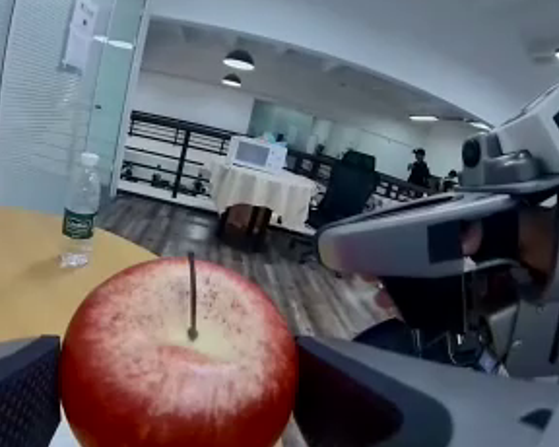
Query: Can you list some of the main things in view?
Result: Apple, water bottle, tables, microwave, chair, railing, ceiling lamps
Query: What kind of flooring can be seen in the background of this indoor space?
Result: The floor is covered in dark, wood-look planks.
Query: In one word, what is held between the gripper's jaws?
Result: Apple
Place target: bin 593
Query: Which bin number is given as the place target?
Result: The place target is bin 593.
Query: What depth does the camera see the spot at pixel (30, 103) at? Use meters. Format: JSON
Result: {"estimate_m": 1.03}
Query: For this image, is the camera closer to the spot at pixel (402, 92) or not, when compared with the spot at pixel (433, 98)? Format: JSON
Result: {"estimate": false}
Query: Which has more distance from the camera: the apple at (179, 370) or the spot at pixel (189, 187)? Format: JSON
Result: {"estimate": "spot at pixel (189, 187)"}
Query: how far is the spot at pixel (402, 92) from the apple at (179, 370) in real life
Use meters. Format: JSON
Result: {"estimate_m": 5.27}
